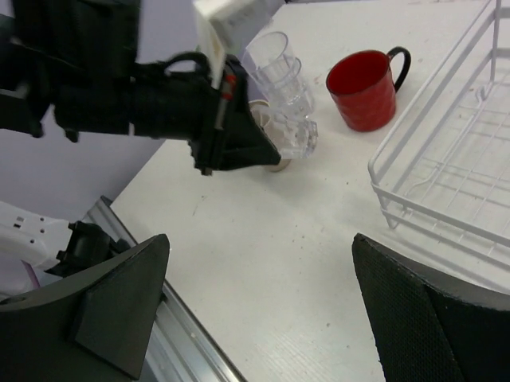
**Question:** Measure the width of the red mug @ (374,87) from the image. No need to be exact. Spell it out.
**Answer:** twelve centimetres

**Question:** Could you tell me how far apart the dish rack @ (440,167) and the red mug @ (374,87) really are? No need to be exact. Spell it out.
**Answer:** thirteen centimetres

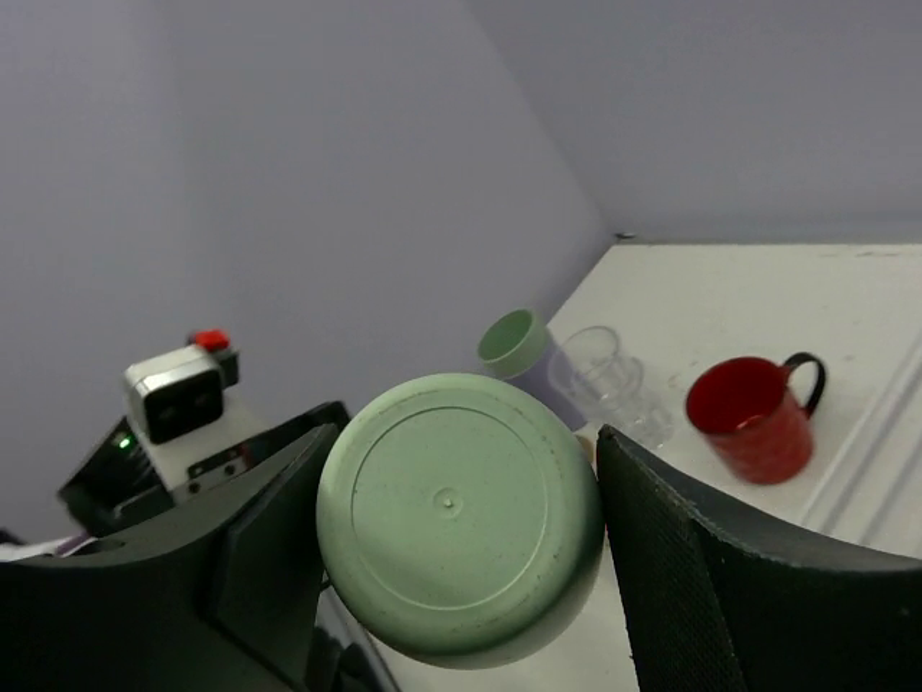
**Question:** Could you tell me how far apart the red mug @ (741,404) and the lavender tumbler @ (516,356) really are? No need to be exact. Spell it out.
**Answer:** twenty-three centimetres

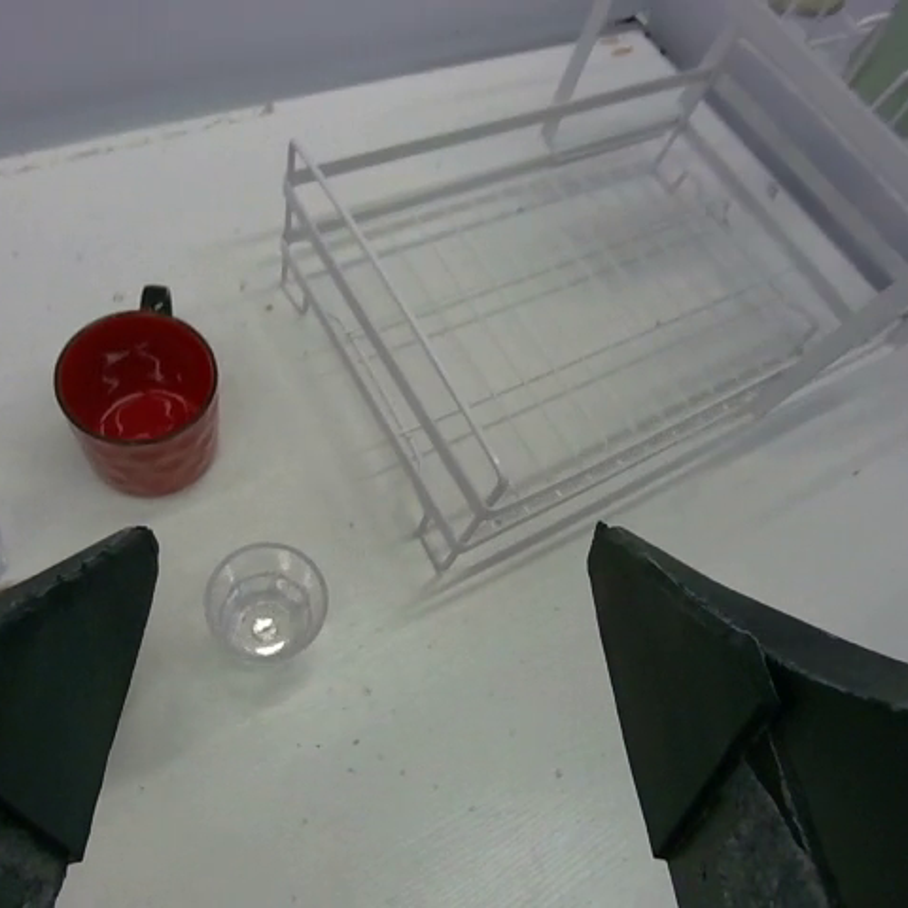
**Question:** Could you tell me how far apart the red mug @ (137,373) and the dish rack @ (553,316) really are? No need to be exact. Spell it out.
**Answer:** thirty-two centimetres

